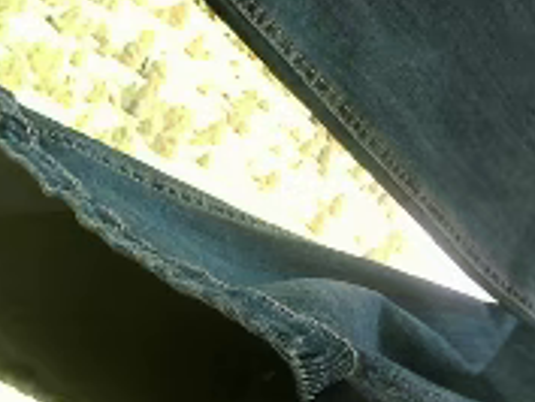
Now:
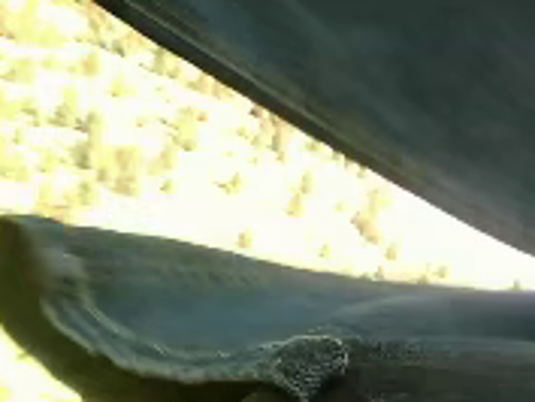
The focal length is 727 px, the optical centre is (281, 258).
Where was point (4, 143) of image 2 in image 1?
[61, 60]
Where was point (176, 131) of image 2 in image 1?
[233, 110]
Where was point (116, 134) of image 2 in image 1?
[173, 92]
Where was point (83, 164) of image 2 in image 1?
[129, 109]
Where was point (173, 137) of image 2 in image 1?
[228, 115]
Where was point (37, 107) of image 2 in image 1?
[109, 38]
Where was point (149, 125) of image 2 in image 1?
[210, 95]
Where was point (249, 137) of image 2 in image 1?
[299, 141]
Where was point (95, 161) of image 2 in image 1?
[142, 110]
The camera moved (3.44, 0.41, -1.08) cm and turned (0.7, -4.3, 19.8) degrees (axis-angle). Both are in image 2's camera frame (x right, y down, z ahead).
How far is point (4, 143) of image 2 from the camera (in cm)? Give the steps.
In image 1: (61, 60)
Lens distortion: small
Without the rotation = (61, 60) rotated by (-0.7, 4.3, -19.8) degrees = (68, 148)
Parallax in x = 68 - 4 = 64 px
Pixels from centre = 68 - 281 = -213 px
Depth = (focal length * move right - pixels from centre * move ahead) / parallax = (727 * 3.44 - (-213) * (-1.08)) / 64 = (2500.88 - 230.04) / 64 = 2270.84 / 64 = 35.5 cm
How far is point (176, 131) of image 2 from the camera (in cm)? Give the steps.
In image 1: (233, 110)
Lens distortion: small
Without the rotation = (233, 110) rotated by (-0.7, 4.3, -19.8) degrees = (241, 135)
Parallax in x = 241 - 176 = 65 px
Pixels from centre = 241 - 281 = -40 px
Depth = (focal length * move right - pixels from centre * move ahead) / parallax = (727 * 3.44 - (-40) * (-1.08)) / 65 = (2500.88 - 43.2) / 65 = 2457.68 / 65 = 37.8 cm
